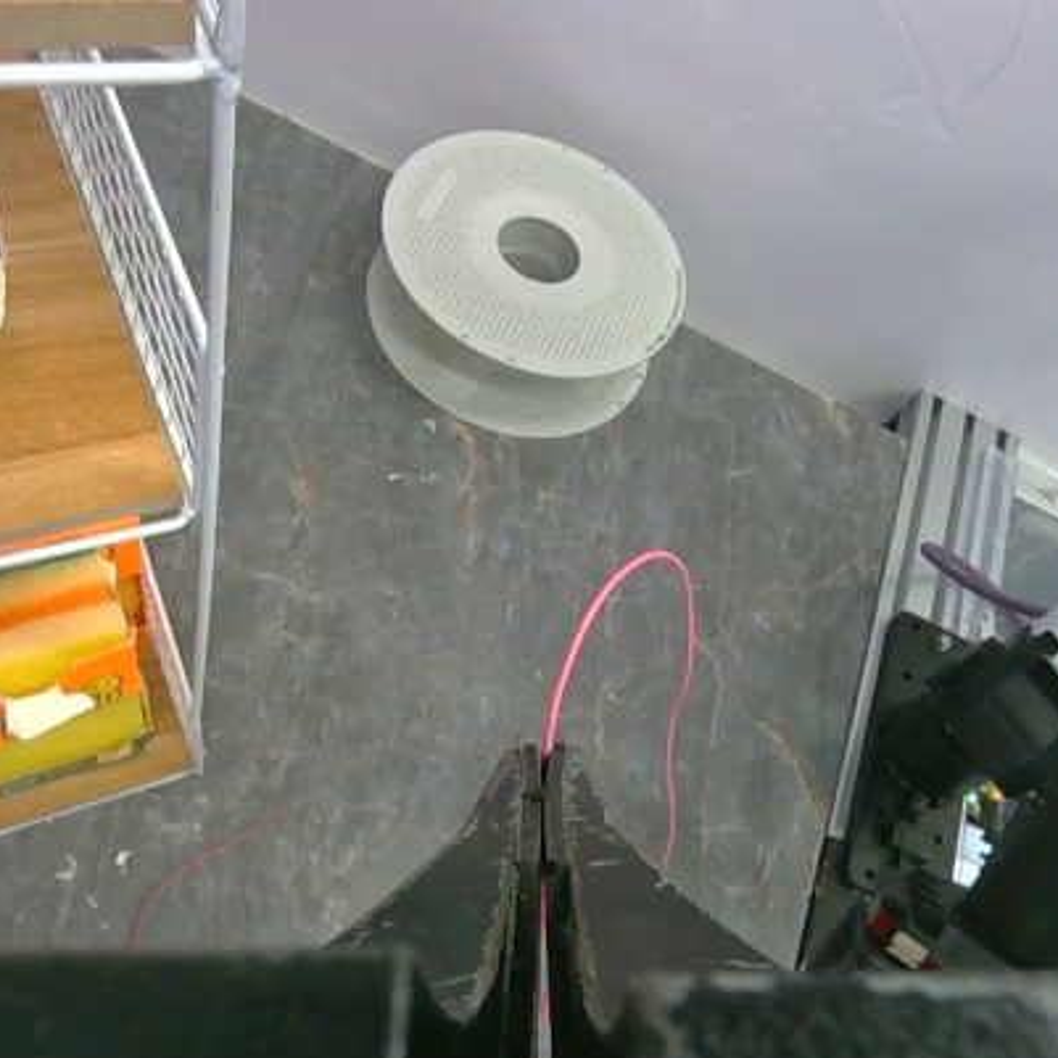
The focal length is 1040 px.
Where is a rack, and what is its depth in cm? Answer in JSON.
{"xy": [98, 381], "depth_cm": 31.3}
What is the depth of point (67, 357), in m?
0.313
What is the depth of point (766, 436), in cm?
73.8
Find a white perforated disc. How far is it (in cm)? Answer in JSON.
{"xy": [526, 249], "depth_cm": 66.0}
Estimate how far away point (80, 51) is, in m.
0.169
